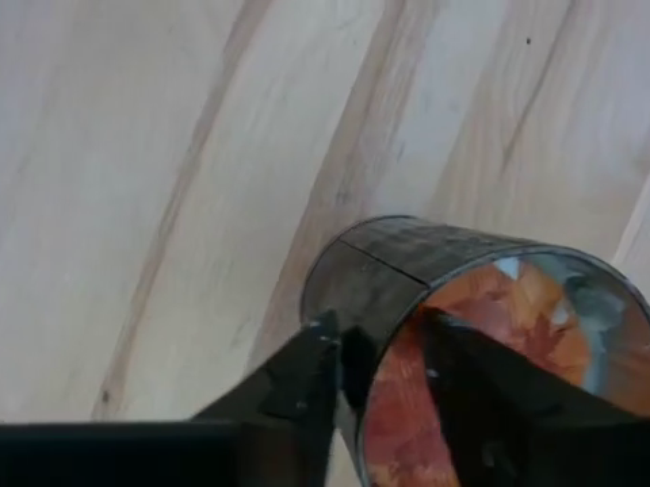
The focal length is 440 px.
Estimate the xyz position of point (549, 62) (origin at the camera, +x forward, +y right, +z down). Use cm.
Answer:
(18.0, 9.4, -7.6)

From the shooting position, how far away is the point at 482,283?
105 millimetres

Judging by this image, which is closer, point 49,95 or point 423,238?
point 423,238

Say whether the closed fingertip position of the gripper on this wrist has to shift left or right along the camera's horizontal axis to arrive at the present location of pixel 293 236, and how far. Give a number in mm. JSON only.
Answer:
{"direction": "left", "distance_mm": 25}

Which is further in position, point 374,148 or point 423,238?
point 374,148

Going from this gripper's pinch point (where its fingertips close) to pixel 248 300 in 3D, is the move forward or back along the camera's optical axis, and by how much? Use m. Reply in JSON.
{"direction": "forward", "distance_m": 0.061}

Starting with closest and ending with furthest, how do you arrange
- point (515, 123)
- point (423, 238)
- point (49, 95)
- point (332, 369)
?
point (332, 369), point (423, 238), point (49, 95), point (515, 123)

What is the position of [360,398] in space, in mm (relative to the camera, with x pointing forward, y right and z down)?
(87, 7, 31)

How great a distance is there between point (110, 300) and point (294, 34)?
11.9 centimetres

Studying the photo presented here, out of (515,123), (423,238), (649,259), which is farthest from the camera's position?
(649,259)

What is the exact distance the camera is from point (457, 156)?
0.585 ft

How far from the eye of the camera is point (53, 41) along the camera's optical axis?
0.485 ft

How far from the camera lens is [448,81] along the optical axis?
0.570 feet

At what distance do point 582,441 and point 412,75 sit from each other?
152 millimetres

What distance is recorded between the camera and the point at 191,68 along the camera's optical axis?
0.513 feet

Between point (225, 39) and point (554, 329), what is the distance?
14.2cm

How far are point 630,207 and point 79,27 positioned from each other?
235 mm

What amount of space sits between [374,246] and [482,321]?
1.60 inches

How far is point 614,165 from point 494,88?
6.8 centimetres

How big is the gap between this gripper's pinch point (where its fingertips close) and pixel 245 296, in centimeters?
7.5

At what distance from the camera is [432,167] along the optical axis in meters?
0.177

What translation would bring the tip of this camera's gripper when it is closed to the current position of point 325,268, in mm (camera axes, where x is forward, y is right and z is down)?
(49, -12, -11)

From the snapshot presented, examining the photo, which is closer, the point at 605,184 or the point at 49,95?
the point at 49,95

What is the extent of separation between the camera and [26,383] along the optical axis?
6.27 inches

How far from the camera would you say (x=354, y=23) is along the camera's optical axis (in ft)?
0.540

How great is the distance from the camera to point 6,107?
14.8 centimetres

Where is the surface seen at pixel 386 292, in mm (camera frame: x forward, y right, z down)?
(99, 14, 11)
